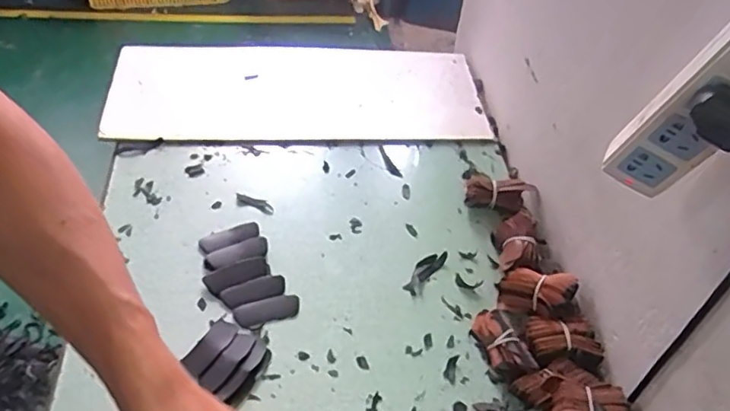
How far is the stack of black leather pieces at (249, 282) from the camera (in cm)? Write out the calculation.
Edge pixels: (217, 232), (267, 323)
Real size ≈ 11.9 cm
Apparent size = √((267 − 217)² + (323 − 232)²) = 104 px
Focal length ≈ 590 px
Distance from the camera = focal length × real size / apparent size = 590 × 11.9 / 104 = 67.5 cm
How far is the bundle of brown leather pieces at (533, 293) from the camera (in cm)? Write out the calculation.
Edge pixels: (497, 284), (576, 293)
Real size ≈ 9.0 cm
Apparent size = √((576 − 497)² + (293 − 284)²) = 80 px
Distance from the camera = focal length × real size / apparent size = 590 × 9.0 / 80 = 66.4 cm
